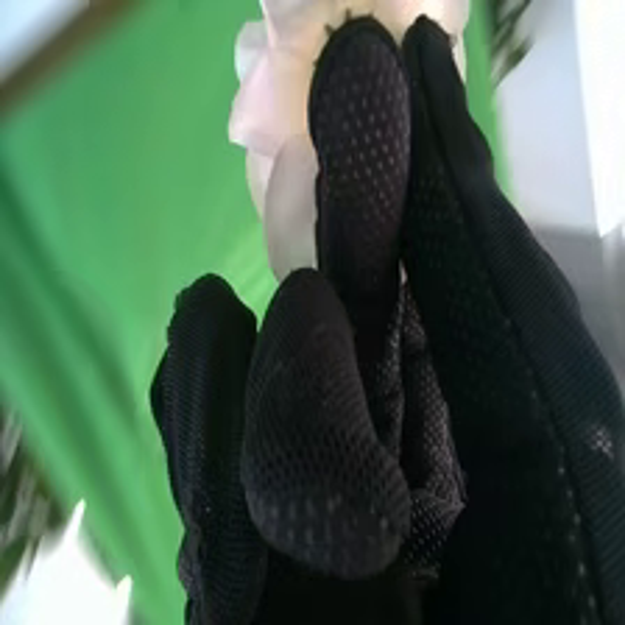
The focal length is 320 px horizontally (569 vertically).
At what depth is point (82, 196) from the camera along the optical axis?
1.029 meters

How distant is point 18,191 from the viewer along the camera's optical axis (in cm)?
101.8

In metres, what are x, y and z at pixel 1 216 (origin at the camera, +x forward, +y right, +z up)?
(1.016, -1.019, 0.171)

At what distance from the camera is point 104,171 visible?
40.38 inches

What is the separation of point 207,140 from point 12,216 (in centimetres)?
64.6

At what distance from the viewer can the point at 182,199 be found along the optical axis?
1.066m

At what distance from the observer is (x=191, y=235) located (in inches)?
42.77

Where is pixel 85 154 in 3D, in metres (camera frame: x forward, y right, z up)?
(1.014, -0.748, 0.284)

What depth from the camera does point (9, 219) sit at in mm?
1023

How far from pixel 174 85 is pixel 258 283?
1.488ft

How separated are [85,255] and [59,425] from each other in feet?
1.195

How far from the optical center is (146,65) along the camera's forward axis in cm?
99.7

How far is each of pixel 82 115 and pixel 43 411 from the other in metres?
0.593

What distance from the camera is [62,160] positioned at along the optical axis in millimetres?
1011

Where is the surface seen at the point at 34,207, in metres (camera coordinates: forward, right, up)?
(1.028, -0.924, 0.189)

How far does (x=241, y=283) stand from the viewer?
1.129 m

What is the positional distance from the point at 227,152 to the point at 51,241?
607mm

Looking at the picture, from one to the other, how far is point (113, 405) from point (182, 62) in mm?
738
